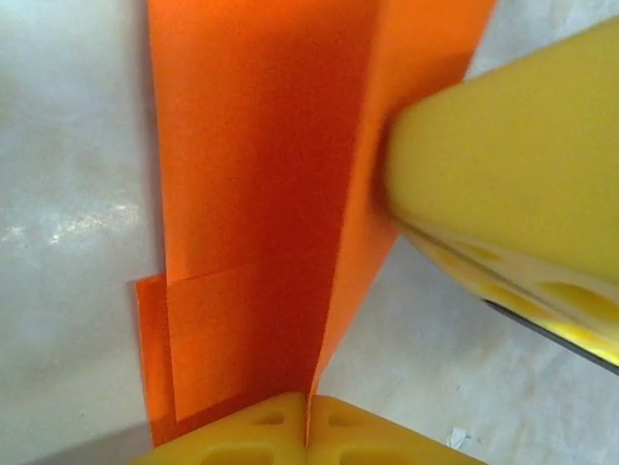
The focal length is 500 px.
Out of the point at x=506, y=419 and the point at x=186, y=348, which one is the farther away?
the point at x=506, y=419
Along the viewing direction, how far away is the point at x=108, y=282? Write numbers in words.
seven centimetres
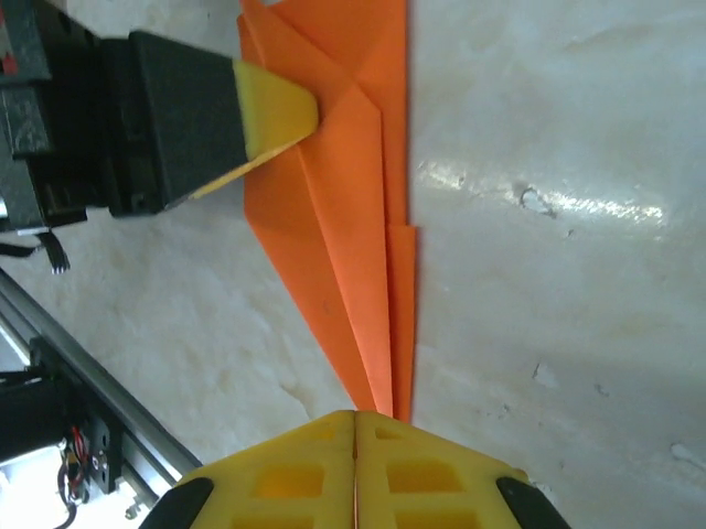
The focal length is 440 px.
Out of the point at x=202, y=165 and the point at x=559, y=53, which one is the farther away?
the point at x=202, y=165
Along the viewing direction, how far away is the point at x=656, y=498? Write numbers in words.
twelve centimetres
